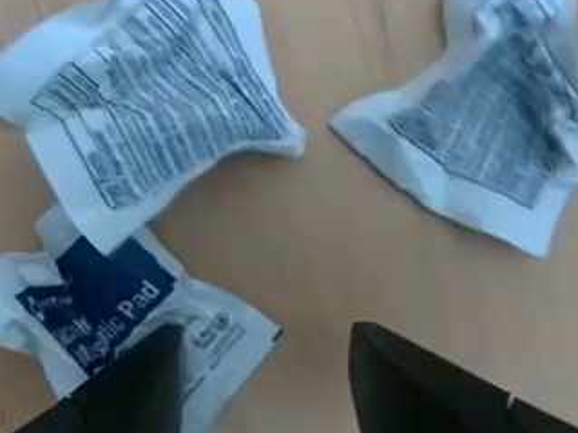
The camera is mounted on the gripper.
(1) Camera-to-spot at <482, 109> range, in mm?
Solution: 115
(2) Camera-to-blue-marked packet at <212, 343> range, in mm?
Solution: 106
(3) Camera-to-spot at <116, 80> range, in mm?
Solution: 96
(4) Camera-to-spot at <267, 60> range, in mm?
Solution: 103
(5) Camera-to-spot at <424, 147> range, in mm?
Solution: 113
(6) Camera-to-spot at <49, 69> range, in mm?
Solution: 94
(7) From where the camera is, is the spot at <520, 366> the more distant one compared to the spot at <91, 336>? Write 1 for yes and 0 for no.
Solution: 1
